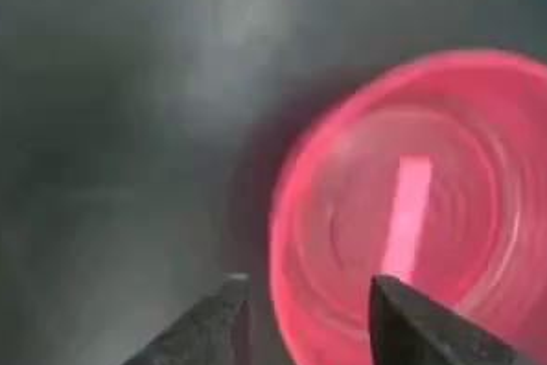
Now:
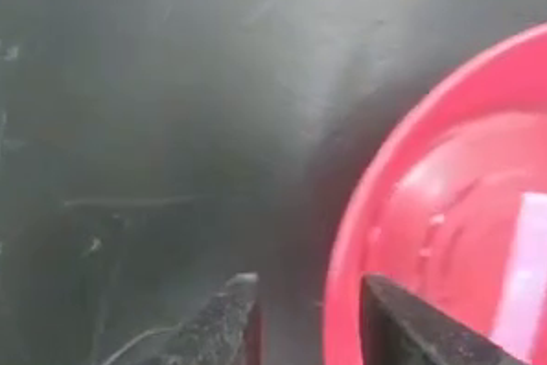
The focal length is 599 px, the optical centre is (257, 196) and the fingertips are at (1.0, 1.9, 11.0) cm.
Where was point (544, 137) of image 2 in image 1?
[415, 120]
